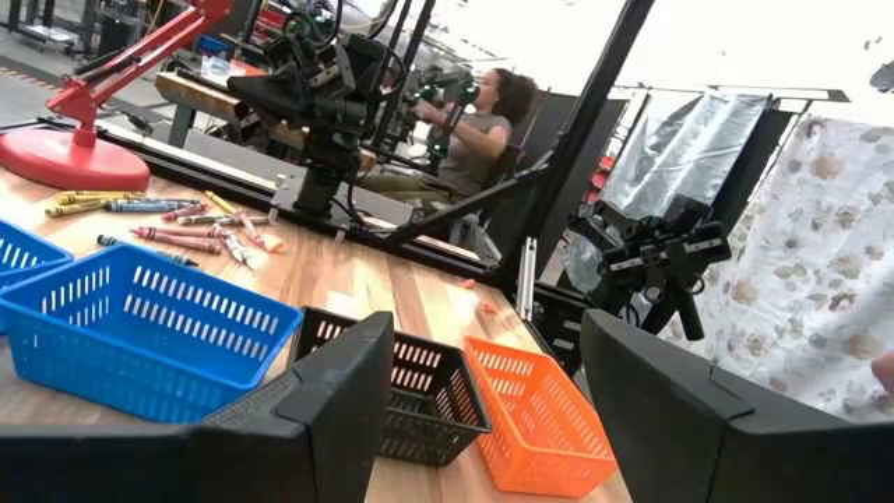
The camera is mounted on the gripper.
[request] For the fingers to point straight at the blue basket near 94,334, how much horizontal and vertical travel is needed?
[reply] Left: 21.7 centimetres; down: 7.7 centimetres
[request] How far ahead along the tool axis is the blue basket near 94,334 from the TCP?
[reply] 13.1 centimetres
